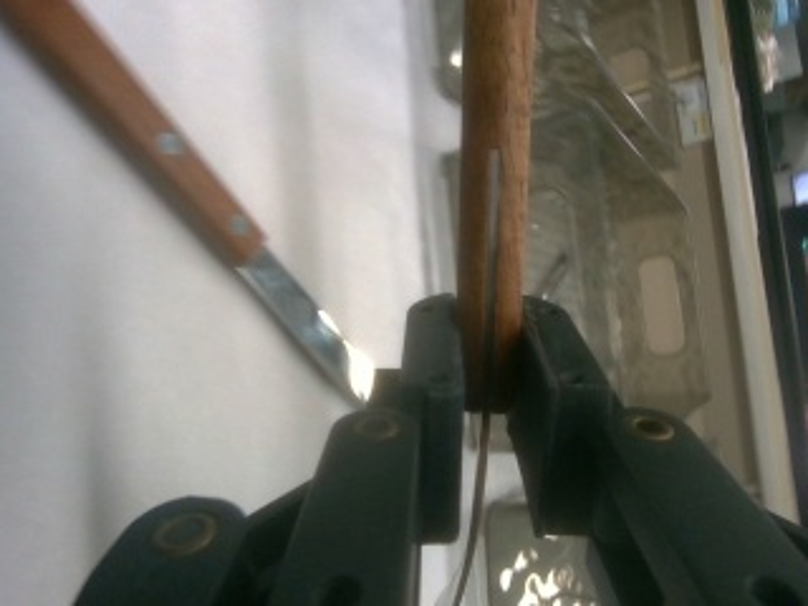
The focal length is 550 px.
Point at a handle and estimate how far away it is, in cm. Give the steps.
Location: (135, 130)
Endpoints: (113, 137), (152, 102)
Size in the image = √((152 - 113)² + (137 - 102)²) = 52 px
Real size ≈ 1.3 cm
Depth = focal length · real size / size in the image = 550 · 1.3 / 52 = 13.8 cm
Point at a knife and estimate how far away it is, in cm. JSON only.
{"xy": [102, 71], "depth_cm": 12.5}
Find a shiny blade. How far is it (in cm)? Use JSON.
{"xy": [342, 362], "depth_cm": 19.5}
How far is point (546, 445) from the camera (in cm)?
7.5
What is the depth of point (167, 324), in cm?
14.4
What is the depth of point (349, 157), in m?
0.216
